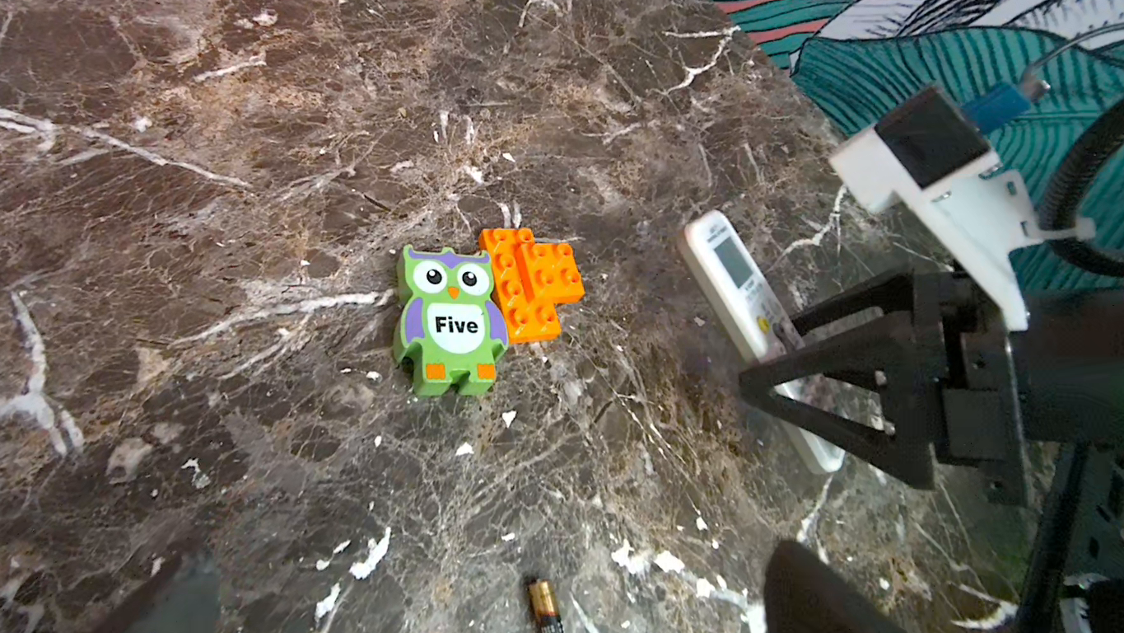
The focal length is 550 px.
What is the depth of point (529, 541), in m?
0.252
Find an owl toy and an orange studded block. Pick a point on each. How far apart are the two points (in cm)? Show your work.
Owl toy: at (451, 338), depth ≈ 26.8 cm
Orange studded block: at (534, 273), depth ≈ 30.4 cm
Gap in the image plane ≈ 5.1 cm
Depth gap = 30.4 − 26.8 = 3.6 cm
Distance = √(gap in the image plane² + depth gap²) = √(5.1² + 3.6²) = 6.2 cm
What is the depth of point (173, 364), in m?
0.238
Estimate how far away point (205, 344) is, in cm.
24.6
